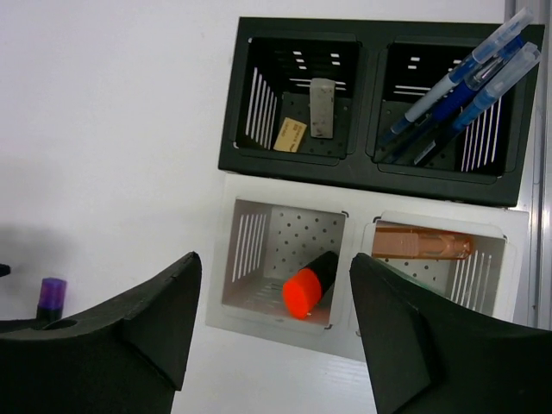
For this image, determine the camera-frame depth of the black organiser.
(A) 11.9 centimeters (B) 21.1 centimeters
B
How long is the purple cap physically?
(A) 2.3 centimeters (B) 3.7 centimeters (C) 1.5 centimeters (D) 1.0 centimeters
B
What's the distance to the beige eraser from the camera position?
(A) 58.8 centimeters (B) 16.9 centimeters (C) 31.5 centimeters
C
